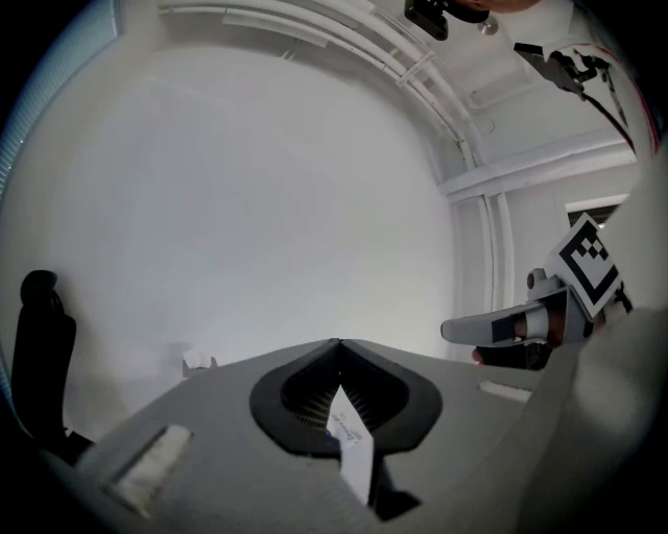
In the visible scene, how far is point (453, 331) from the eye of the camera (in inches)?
5.26

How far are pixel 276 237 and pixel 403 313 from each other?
811 mm

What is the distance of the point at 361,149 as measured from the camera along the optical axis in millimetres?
803

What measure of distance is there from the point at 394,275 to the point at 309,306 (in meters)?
0.505

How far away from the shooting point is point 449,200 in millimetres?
1383

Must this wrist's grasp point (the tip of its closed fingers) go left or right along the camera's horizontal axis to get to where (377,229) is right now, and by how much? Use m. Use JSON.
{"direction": "right", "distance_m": 0.215}

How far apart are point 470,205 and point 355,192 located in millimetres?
1589

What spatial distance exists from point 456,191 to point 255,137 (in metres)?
1.737

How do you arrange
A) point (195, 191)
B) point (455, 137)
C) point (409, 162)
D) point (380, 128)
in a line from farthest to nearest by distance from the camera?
1. point (455, 137)
2. point (409, 162)
3. point (380, 128)
4. point (195, 191)

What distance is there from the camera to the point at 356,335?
0.710 metres

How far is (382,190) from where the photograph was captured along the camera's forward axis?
856mm

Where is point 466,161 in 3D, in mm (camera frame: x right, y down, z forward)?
(1371, -1090, 1188)

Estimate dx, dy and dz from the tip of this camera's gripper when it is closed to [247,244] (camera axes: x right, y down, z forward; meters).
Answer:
(-0.315, -0.125, 0.401)

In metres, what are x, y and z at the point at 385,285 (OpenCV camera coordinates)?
(0.269, 0.110, 0.816)

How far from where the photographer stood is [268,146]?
0.550 m

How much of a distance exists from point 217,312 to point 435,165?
6.835 feet

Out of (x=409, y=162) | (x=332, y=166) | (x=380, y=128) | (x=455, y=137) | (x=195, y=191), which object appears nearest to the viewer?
(x=195, y=191)

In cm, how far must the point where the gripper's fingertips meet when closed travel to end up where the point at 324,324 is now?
56.5

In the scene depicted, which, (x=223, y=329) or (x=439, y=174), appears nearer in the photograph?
(x=223, y=329)

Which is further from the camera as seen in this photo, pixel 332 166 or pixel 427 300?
pixel 427 300

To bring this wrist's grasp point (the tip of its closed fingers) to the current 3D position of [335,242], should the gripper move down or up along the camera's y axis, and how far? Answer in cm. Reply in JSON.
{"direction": "up", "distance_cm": 15.1}

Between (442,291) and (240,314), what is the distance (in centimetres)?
137.9

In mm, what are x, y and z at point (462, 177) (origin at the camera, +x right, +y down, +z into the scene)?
(1164, -795, 1096)

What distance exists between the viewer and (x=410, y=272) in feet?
3.062

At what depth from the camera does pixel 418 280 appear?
0.970 meters

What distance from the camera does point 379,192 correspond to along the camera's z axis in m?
0.840

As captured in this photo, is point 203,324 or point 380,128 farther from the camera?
point 380,128
